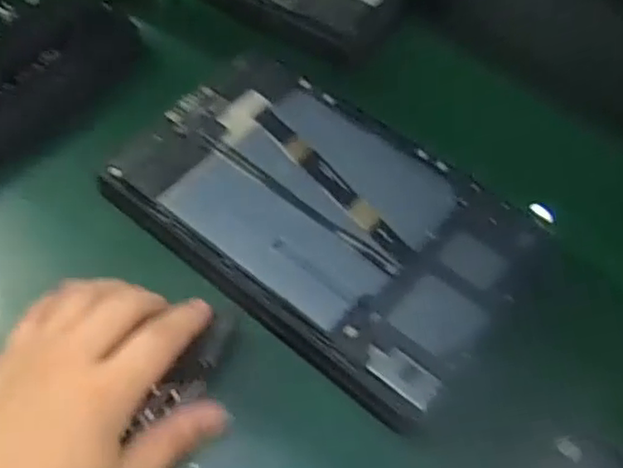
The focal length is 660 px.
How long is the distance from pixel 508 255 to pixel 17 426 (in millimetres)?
274

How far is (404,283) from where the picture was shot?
37.9cm

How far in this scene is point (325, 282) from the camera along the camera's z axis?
37.6 centimetres

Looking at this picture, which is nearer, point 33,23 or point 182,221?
point 182,221

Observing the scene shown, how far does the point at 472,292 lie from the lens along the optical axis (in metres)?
0.378

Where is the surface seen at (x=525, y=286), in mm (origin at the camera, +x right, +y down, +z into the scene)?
(120, 29, 380)

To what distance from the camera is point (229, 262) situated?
37.7 centimetres

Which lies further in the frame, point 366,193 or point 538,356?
point 366,193

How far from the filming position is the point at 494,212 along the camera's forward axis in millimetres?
408

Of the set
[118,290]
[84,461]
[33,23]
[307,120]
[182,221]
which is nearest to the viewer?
[84,461]

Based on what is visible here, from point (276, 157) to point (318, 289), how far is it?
0.096 meters

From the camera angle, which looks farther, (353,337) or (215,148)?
(215,148)

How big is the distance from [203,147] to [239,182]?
36 millimetres

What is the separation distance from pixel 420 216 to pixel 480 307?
2.56 inches

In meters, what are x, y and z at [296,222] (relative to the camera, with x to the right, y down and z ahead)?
(-0.009, -0.007, 0.397)

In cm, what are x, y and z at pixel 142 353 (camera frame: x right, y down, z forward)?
(-8.0, 5.7, 31.0)

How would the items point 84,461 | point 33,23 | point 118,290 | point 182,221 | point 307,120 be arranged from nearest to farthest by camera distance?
point 84,461 → point 118,290 → point 182,221 → point 307,120 → point 33,23

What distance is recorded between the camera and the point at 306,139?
0.429m

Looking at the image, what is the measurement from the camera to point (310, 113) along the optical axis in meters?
0.441

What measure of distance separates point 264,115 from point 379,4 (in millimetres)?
154

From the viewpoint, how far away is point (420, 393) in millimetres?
347

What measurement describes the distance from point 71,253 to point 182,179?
9.0cm

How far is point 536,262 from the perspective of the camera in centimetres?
38.7
